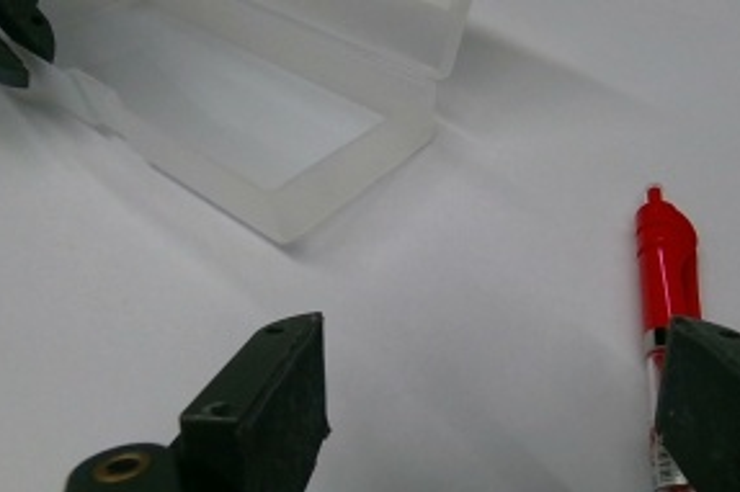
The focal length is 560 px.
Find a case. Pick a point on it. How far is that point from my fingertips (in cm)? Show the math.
Where the fingertips would meet: at (481, 341), depth ≈ 11.2 cm
Case: at (266, 96), depth ≈ 20.6 cm
Ahead = object depth − fingertip depth = 20.6 − 11.2 = 9.4 cm
Right of the fingertips ≈ -7.2 cm
Down from the fingertips ≈ -8.5 cm
Straight-line distance = √(ahead² + right² + down²) = √(9.4² + (-7.2)² + (-8.5)²) = 14.6 cm
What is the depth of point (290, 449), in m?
0.077
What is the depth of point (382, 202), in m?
0.174
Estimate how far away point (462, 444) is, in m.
0.130
